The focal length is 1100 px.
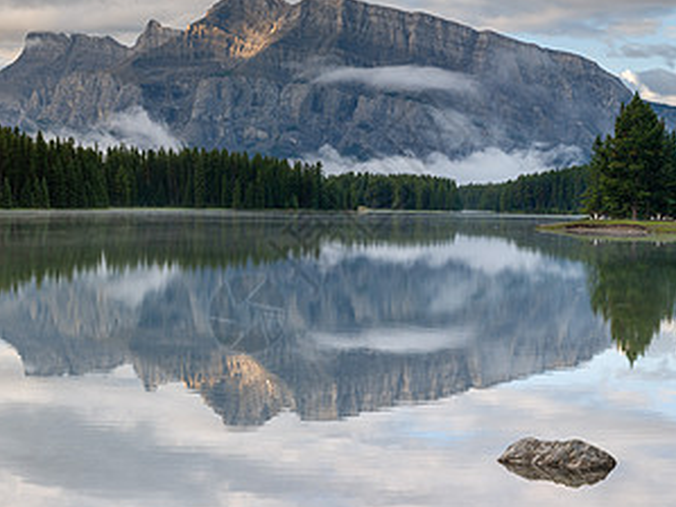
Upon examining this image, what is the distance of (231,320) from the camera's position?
29029mm

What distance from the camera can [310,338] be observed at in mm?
25954

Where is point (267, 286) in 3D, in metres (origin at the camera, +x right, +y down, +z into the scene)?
(-2.53, 1.18, 39.89)

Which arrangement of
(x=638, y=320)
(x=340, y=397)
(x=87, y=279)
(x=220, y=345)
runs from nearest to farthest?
1. (x=340, y=397)
2. (x=220, y=345)
3. (x=638, y=320)
4. (x=87, y=279)

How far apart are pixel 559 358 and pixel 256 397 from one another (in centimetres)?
780

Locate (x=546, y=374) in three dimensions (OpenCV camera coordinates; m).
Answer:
(3.96, 2.30, 21.03)

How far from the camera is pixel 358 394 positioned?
18.6 m

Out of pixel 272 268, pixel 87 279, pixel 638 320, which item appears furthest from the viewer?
pixel 272 268

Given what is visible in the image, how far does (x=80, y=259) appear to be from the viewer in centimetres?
5282

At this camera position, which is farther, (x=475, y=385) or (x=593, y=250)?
(x=593, y=250)

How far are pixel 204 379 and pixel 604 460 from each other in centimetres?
840

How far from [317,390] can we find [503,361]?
535 cm

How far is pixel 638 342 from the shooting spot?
25.4m

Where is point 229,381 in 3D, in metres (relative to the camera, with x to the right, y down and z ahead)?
(-1.92, 2.26, 19.60)

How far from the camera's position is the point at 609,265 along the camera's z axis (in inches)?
2150

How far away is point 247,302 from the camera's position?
33.7 m

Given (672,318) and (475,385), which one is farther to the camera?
(672,318)

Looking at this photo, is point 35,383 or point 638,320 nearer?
point 35,383

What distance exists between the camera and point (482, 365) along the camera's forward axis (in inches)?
872

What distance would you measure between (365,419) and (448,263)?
41.4m

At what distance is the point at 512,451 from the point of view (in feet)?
45.5

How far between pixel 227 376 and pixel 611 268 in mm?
36033

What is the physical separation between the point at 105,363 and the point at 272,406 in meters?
5.33
